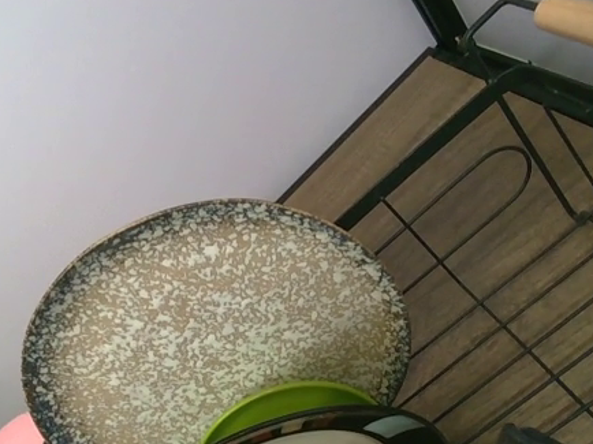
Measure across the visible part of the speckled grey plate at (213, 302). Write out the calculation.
Real size ≈ 25.8 cm
Edges: (26, 399), (383, 267)
Apparent size = sqrt((383 - 26)^2 + (399 - 267)^2) = 381 px
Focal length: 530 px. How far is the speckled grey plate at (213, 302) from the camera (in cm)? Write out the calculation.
Depth = focal length * real size / apparent size = 530 * 25.8 / 381 = 35.9 cm
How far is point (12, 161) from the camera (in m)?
0.60
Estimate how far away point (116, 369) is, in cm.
37.8
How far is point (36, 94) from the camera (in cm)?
56.8
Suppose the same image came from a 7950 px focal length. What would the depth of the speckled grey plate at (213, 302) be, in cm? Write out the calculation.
Depth = focal length * real size / apparent size = 7950 * 25.8 / 381 = 538.3 cm
